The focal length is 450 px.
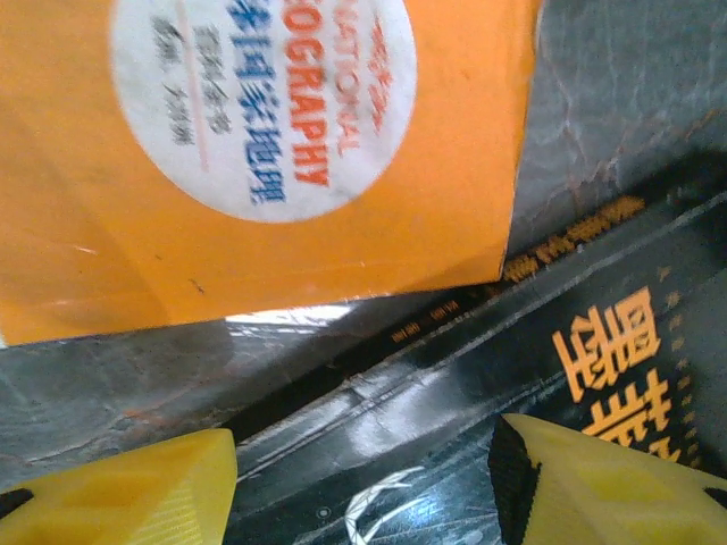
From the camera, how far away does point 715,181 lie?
0.343 feet

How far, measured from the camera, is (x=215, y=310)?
9.2 cm

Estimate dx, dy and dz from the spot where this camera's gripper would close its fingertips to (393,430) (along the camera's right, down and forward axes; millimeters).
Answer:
(7, 3, 13)

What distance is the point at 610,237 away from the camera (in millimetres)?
102

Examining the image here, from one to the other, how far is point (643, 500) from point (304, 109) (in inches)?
3.09

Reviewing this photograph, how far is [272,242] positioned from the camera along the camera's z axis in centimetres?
8.7

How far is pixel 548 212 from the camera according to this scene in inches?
4.32

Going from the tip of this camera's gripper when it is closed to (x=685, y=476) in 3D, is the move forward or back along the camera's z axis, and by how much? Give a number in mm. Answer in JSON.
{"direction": "back", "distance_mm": 29}

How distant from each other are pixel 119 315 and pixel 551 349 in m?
0.096

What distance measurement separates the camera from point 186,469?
0.071 metres

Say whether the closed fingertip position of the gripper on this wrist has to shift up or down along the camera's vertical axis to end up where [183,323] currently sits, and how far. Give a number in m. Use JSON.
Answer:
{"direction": "up", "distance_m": 0.025}

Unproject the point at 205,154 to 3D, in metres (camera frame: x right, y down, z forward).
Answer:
(-0.026, -0.020, 0.076)

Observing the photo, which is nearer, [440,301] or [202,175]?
[202,175]

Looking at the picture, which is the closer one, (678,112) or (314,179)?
(314,179)

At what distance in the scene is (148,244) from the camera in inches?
3.20

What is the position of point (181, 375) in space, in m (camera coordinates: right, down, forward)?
(-0.041, 0.024, 0.104)

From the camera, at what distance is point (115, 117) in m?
0.070

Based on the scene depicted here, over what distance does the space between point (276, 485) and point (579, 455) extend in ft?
0.223

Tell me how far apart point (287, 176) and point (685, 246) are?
9.4 centimetres

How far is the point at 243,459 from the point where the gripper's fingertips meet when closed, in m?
0.029

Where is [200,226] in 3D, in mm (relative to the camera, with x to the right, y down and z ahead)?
(-29, -9, 82)

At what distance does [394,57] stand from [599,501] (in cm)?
7.5

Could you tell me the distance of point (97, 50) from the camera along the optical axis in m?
0.066

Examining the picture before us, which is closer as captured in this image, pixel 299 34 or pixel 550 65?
pixel 299 34
